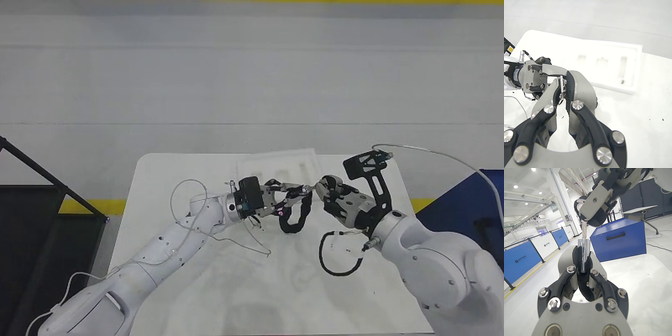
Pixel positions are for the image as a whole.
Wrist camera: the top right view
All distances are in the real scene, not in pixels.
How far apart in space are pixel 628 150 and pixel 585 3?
1.753 m

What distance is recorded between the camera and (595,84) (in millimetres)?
466

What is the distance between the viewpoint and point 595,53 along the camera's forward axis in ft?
1.647

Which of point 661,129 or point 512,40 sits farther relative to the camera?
point 512,40

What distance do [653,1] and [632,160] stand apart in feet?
5.572

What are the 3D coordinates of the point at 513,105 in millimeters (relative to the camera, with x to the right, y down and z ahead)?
(-365, 110, 489)

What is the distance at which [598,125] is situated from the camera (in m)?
0.076

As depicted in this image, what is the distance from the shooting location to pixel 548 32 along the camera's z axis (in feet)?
4.552

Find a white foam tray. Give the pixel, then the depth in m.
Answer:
(614, 70), 0.469 m

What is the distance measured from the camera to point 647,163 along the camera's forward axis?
385 mm

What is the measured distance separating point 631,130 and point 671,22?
1.354 metres

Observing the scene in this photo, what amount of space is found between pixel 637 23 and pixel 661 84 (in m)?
1.085

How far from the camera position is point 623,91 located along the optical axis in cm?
45.7

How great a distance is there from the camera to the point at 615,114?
1.458ft

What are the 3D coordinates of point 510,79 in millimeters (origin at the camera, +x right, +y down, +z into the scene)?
(-187, -10, 235)

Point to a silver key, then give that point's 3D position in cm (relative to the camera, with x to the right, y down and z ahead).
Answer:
[561, 87], at (-2.8, 0.4, 11.2)

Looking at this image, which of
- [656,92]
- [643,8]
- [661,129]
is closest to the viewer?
[661,129]

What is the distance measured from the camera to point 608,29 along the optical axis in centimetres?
129.0

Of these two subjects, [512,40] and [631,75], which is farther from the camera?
[512,40]
